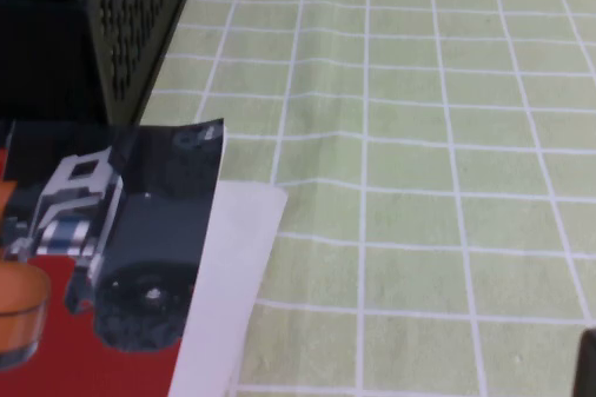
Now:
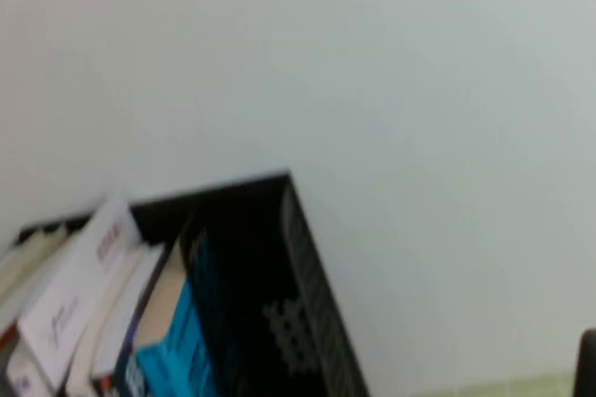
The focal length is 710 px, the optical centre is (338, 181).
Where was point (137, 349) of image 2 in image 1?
out of view
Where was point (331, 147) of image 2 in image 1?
out of view
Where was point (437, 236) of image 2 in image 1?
out of view
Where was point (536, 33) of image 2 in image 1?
out of view
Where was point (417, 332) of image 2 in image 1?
out of view
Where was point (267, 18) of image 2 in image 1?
out of view
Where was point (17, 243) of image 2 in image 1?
out of view
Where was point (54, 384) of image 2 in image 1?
out of view
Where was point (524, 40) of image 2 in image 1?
out of view
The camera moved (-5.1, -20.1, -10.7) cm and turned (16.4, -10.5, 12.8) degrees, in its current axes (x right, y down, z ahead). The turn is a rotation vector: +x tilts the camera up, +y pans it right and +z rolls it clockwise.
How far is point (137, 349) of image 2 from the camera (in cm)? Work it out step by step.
In image 1: out of view, so can't triangulate
Depth by eye ≈ 44.8 cm
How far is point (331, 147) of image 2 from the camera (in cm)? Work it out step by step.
In image 1: out of view, so can't triangulate
Depth by eye ≈ 57.1 cm
